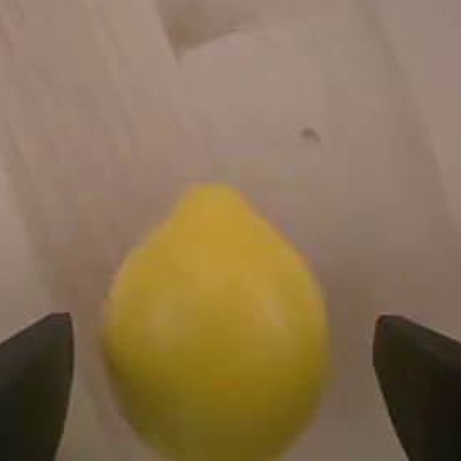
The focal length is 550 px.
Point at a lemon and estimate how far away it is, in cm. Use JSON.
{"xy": [216, 360], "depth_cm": 9.2}
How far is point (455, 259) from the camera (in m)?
0.127
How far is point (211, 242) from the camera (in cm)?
9.7
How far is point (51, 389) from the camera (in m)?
0.085
